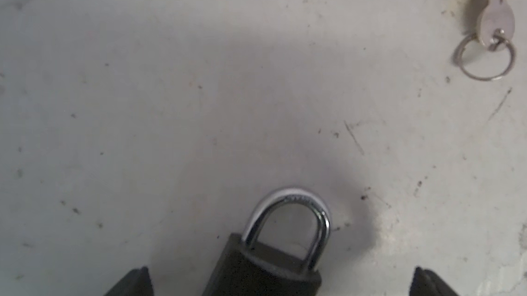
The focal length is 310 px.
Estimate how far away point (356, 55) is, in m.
0.100
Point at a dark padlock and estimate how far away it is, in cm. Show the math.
Location: (263, 286)
Endpoints: (223, 250), (315, 293)
Apparent size = sqrt((315 - 223)**2 + (293 - 250)**2) = 102 px
True size ~ 3.2 cm
Depth = focal length * true size / apparent size = 310 * 3.2 / 102 = 9.7 cm
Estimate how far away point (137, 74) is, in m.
0.092
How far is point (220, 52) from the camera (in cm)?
9.4
